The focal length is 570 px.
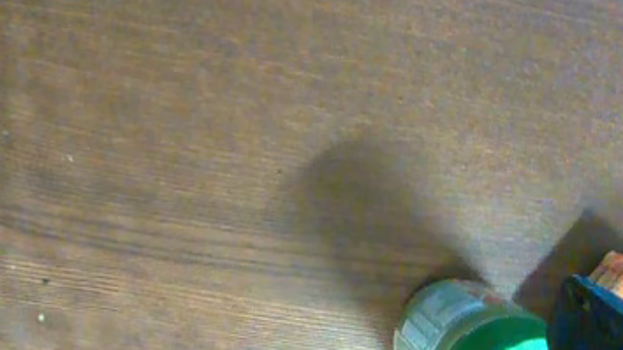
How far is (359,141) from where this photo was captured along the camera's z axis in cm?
31.0

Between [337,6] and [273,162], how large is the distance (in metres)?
0.090

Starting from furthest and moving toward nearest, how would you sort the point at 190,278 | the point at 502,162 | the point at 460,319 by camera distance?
the point at 502,162 → the point at 190,278 → the point at 460,319

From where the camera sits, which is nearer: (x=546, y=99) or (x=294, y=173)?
(x=294, y=173)

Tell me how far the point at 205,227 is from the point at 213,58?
0.089 meters

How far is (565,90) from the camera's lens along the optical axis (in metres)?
0.328

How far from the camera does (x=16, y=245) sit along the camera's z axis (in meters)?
0.281

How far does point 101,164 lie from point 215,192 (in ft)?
0.201

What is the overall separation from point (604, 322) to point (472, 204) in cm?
24.4

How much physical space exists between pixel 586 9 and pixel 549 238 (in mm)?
126

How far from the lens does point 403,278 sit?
1.053ft

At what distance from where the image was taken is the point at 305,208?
308 mm

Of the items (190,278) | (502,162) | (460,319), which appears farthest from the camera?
(502,162)

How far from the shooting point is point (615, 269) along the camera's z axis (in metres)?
0.327

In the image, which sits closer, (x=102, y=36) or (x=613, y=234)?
(x=102, y=36)

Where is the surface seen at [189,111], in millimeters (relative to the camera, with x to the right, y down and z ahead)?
(-64, -33, 291)

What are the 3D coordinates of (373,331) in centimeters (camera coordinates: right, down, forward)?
(3.2, 8.3, 32.1)

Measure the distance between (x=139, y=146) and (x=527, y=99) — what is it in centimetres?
20.9

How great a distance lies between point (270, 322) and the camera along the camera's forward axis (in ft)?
1.017

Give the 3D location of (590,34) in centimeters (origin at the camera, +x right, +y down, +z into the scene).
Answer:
(15.1, -7.8, 32.8)

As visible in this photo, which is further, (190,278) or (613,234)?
(613,234)

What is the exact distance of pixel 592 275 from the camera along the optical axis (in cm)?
33.6

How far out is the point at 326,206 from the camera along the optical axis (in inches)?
12.19
